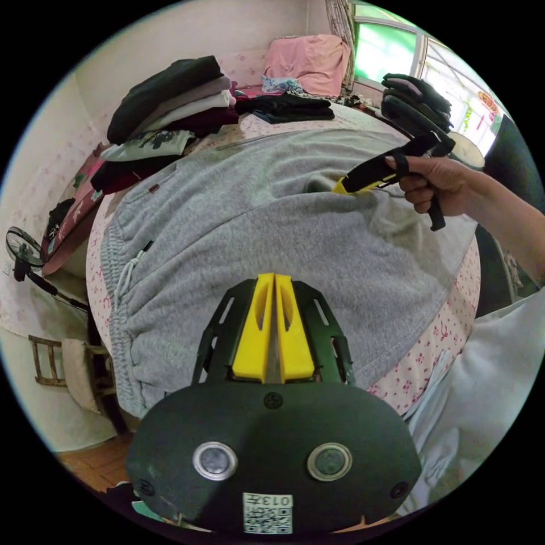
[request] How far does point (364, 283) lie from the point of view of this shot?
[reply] 216 mm.
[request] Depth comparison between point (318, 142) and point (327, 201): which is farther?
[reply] Point (318, 142).
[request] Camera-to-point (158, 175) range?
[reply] 272 mm.
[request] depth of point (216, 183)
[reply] 284 mm.
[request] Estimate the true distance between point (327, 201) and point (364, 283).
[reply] 151 mm.
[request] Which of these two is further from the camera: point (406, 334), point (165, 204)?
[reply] Point (165, 204).
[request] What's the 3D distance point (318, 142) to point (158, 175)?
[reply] 434 mm.
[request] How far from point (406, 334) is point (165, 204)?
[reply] 490 mm.
